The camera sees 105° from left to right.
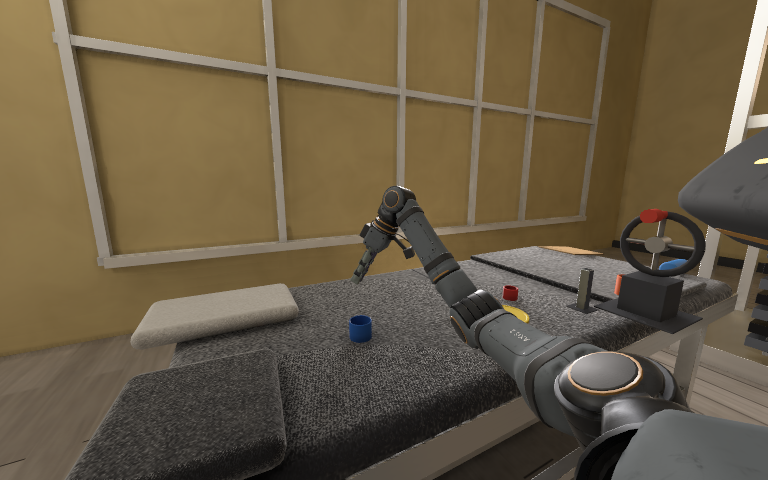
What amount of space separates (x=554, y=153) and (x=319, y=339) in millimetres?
4439

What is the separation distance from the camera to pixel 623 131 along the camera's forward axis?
15.729ft

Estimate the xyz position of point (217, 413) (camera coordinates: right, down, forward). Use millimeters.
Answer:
(-275, 287, 487)

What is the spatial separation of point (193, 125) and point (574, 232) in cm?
513.2

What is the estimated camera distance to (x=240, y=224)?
8.104 ft

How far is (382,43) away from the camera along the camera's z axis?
274.8cm

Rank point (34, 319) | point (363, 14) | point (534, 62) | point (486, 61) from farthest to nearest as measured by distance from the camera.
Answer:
1. point (534, 62)
2. point (486, 61)
3. point (363, 14)
4. point (34, 319)

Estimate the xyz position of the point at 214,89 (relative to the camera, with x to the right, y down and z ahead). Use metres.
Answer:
(-1.282, -1.138, 2.228)

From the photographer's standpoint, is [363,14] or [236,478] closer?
[236,478]

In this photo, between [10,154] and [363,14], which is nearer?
[10,154]

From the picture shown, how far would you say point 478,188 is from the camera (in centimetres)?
359.5

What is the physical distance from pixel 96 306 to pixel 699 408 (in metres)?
3.779

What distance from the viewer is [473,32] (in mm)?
3176

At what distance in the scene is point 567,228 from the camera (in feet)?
14.970

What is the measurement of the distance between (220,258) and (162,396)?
2.153 metres

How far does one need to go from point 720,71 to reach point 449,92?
13.054 ft

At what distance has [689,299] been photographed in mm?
1104

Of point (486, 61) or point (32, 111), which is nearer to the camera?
point (32, 111)

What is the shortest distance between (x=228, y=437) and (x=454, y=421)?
405mm

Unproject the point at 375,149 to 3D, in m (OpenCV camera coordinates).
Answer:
(-0.084, -0.891, 2.900)

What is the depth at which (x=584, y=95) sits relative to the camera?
4194 millimetres

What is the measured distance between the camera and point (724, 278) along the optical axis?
11.654 ft

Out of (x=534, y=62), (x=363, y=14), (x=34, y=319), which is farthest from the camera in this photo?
(x=534, y=62)
